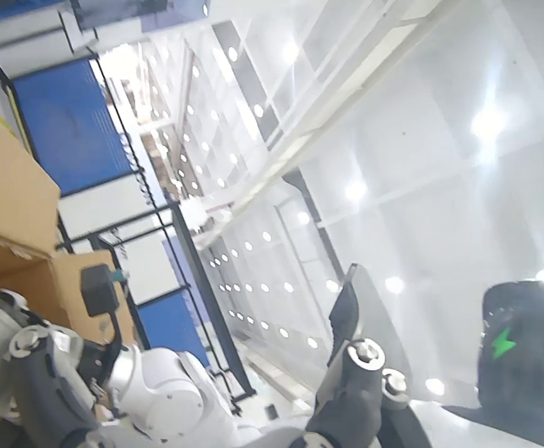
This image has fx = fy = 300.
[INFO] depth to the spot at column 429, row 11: 459.7 cm
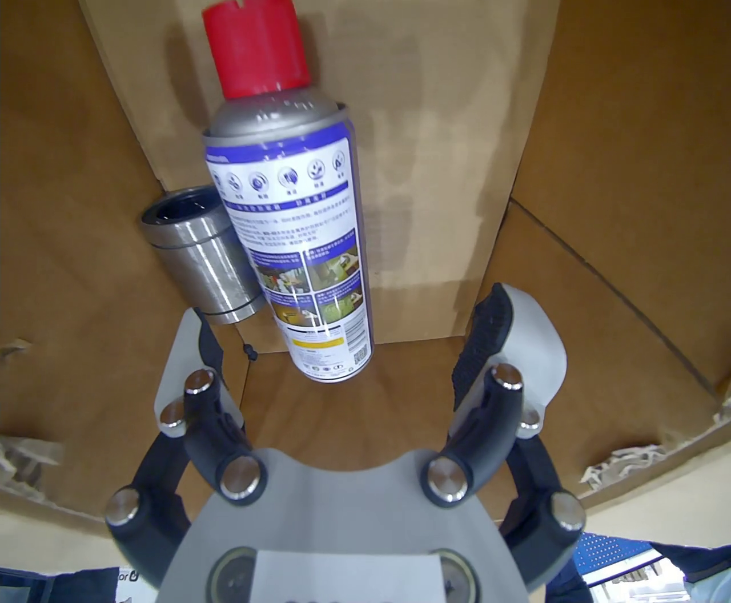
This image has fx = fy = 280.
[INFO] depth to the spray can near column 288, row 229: 10.8 cm
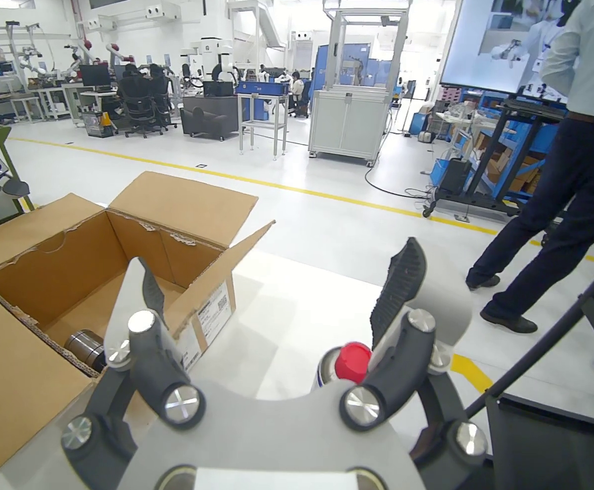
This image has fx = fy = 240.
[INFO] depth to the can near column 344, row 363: 22.1 cm
